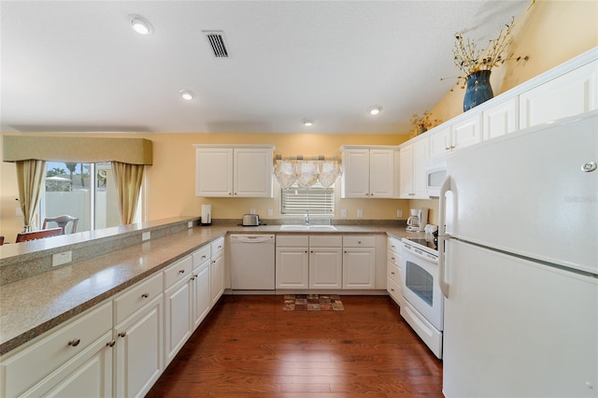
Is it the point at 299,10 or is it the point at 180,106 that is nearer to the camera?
the point at 299,10

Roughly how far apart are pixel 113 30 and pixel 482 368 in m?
3.66

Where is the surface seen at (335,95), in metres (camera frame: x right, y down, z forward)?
(0.48, -1.35, 2.81)

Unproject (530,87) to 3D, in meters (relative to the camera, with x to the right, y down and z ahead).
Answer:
(1.57, -0.76, 1.45)

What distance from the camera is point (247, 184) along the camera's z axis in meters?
3.28

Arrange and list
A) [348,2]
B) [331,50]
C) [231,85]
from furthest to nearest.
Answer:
[231,85]
[331,50]
[348,2]

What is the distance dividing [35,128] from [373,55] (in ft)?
16.8

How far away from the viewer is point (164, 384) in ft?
5.17

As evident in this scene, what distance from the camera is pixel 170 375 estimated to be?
166cm

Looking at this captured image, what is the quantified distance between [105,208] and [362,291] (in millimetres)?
4434

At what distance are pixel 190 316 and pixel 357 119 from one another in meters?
3.23

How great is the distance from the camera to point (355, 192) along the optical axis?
3.28 meters

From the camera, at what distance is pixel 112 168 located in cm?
345

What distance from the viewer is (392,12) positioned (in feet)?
6.06

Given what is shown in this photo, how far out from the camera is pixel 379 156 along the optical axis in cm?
327

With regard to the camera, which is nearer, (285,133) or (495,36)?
(495,36)

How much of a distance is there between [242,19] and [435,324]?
315 cm

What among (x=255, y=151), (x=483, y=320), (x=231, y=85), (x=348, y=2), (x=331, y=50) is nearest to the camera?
(x=483, y=320)

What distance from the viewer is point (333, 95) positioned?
2809mm

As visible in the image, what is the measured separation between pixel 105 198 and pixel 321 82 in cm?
402

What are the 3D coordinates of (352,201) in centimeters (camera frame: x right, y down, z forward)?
(90, 4, 359)

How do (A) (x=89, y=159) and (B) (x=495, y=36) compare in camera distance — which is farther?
(A) (x=89, y=159)

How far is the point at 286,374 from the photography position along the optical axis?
5.51 feet
